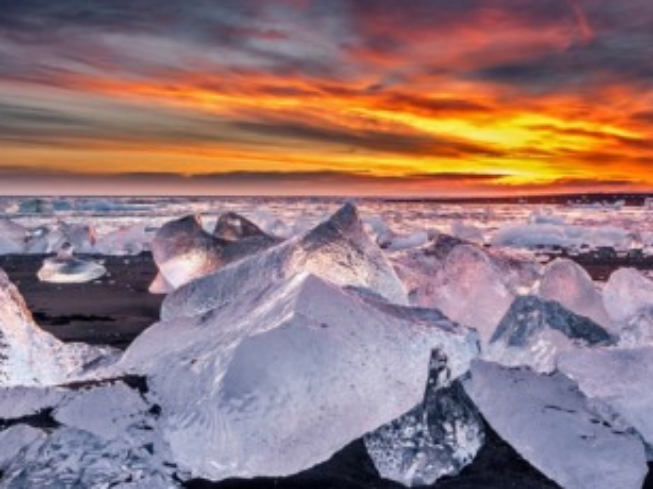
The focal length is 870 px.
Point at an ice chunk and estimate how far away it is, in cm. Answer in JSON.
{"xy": [286, 373], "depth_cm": 205.2}
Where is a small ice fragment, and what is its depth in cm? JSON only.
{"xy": [11, 334], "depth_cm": 292.0}
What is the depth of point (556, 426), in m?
2.229
